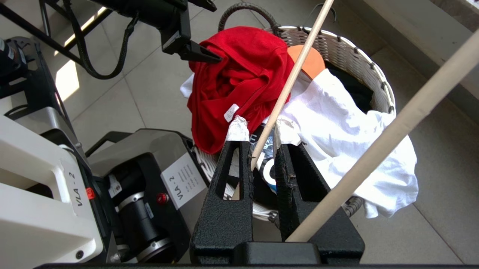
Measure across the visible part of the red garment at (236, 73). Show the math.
Physical size ≈ 23.4 cm
Edge pixels: (200, 148), (258, 29)
Size in pixels = √((258 - 200)² + (148 - 29)²) = 132 px
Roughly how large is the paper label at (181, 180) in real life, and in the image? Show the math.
Physical size ≈ 9.7 cm
Edge pixels: (172, 163), (191, 198)
Size in pixels = √((191 - 172)² + (198 - 163)²) = 40 px
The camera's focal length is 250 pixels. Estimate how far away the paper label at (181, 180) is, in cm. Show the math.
Depth = focal length × physical size / size in pixels = 250 × 9.7 / 40 = 60.6 cm
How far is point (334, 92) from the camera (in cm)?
39.1
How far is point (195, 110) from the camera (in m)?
0.431
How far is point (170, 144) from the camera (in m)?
0.608
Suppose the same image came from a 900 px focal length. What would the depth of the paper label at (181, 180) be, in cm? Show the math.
Depth = focal length × physical size / size in pixels = 900 × 9.7 / 40 = 218.2 cm
